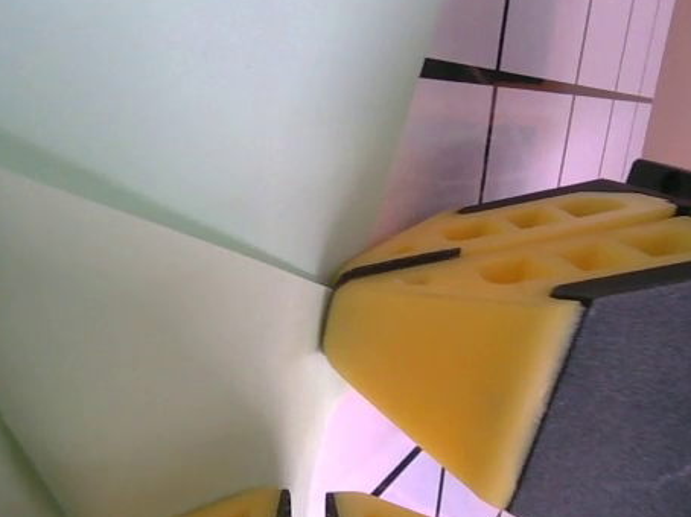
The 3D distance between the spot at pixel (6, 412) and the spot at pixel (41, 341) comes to 0.8 centimetres.
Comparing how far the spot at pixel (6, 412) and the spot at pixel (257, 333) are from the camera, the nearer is the spot at pixel (6, 412).
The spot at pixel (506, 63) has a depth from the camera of 16.9 centimetres.
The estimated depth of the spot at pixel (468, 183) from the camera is 16.2 centimetres.
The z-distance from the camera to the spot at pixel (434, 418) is 9.5 centimetres.
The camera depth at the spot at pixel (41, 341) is 5.9 centimetres.
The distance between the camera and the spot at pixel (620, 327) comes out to 8.4 centimetres.
